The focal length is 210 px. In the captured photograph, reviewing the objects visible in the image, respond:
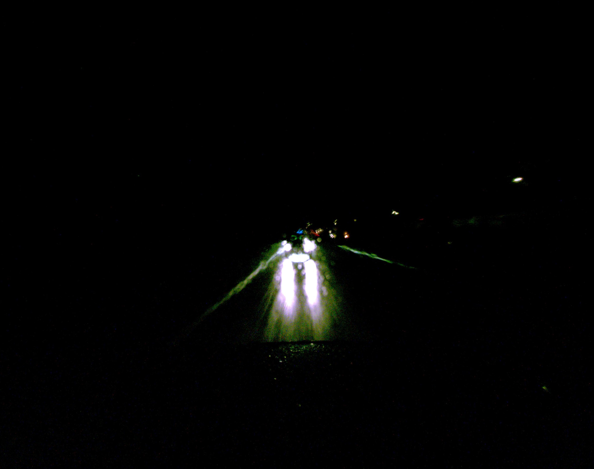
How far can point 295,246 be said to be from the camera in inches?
509

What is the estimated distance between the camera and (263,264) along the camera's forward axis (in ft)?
35.9

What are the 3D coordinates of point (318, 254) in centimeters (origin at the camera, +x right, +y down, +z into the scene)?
(157, 141, 1644)

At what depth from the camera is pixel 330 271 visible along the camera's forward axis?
923 cm

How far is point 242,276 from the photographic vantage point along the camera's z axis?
7.68 m

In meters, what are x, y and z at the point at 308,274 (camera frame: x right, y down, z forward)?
(0.43, 1.58, 8.88)

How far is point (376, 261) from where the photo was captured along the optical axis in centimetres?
1208

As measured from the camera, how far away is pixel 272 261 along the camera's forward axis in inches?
509

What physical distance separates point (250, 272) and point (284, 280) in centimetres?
166

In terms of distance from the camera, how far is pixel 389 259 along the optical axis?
12.0 m

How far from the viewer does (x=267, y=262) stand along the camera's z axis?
1201 centimetres

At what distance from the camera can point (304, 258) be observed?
42.5ft

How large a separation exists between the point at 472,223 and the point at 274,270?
69.2 feet

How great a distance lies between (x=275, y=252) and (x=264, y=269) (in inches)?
277

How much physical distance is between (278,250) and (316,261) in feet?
24.7

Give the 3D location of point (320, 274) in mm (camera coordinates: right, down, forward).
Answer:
(935, 1547, 8706)
